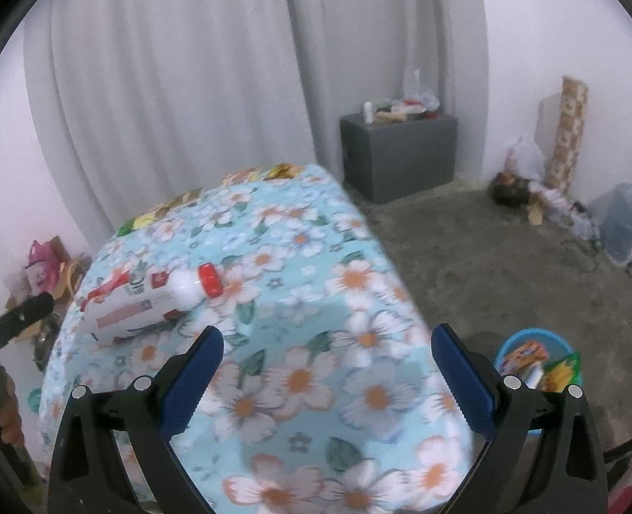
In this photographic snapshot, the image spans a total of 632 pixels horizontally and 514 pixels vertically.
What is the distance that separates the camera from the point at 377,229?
111.7cm

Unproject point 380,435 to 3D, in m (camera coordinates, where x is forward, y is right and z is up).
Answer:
(0.130, 0.038, -0.110)

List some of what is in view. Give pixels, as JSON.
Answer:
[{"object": "bottle", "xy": [149, 305]}, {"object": "blue bin", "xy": [542, 360]}]

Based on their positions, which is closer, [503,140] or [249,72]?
[249,72]

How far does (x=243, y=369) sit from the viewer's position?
0.587ft

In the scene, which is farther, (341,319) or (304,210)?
(304,210)

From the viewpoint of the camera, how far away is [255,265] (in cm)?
27.2

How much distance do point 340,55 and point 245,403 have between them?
138.9 centimetres

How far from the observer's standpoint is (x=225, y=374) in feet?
0.581

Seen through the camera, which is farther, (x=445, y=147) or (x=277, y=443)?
(x=445, y=147)

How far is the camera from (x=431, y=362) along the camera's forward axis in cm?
16.3

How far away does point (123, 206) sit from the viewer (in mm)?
1057

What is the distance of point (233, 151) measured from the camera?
3.668 feet

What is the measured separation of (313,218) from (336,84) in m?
1.125

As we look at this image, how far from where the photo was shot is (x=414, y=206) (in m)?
1.213

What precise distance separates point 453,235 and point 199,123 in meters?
1.239

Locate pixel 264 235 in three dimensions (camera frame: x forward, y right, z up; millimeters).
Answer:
(315, -64, 26)
